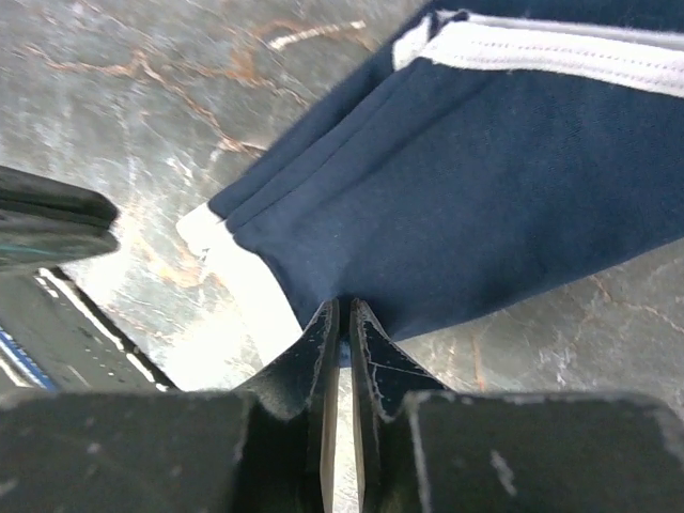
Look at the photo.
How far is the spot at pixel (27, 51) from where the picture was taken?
7.7in

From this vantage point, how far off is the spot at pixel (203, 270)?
7.5in

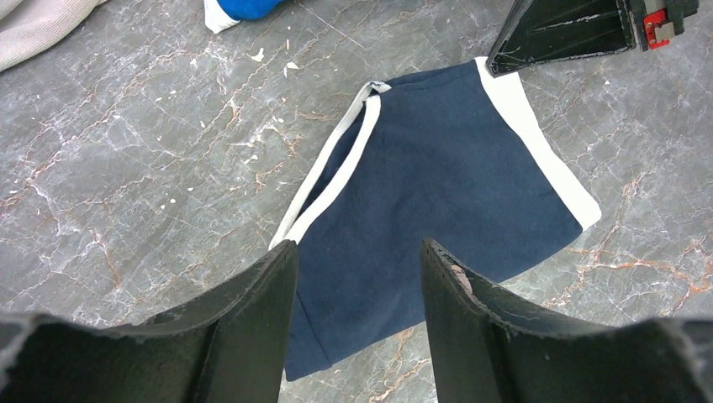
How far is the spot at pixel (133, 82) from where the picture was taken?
9.9in

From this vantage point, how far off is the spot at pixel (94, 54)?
10.0in

